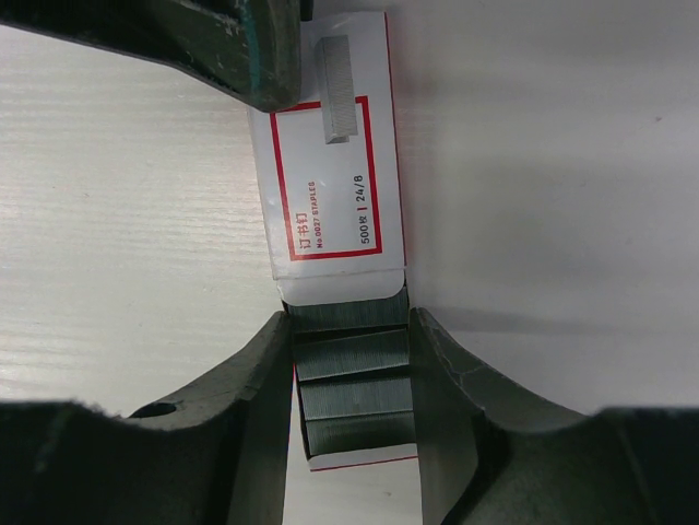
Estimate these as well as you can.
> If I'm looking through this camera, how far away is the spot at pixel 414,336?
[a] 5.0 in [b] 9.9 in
a
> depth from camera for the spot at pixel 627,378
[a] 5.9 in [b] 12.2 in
a
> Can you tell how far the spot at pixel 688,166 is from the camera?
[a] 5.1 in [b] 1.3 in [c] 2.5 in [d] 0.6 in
a
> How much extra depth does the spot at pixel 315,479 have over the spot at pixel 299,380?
1.0 in
